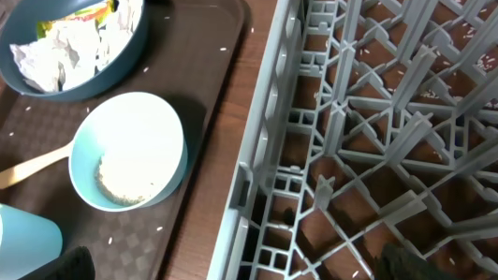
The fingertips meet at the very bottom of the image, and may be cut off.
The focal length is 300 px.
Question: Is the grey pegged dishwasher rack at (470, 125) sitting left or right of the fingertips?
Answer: right

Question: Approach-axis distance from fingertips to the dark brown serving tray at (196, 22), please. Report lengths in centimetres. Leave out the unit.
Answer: 34.5

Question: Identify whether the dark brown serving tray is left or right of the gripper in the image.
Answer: left

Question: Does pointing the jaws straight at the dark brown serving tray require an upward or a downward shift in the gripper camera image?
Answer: up

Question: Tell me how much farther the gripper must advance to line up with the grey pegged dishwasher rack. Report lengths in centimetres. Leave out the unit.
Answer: 17.9

